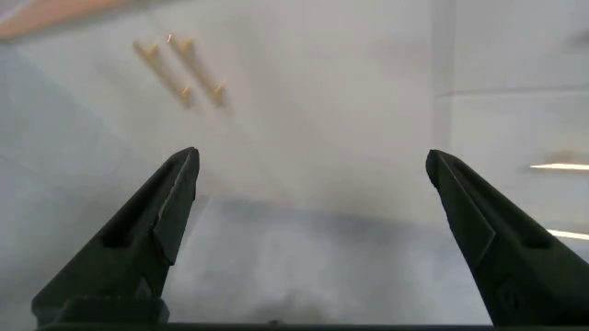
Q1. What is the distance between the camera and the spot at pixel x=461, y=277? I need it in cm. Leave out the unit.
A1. 74

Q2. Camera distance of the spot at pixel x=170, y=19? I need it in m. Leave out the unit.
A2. 0.41

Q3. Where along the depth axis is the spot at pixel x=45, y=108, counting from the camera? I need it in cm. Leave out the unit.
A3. 70

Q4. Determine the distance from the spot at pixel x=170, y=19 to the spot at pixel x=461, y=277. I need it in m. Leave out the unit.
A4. 0.83

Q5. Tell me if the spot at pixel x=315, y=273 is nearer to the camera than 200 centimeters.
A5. yes

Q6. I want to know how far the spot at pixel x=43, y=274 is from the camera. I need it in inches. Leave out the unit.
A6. 28

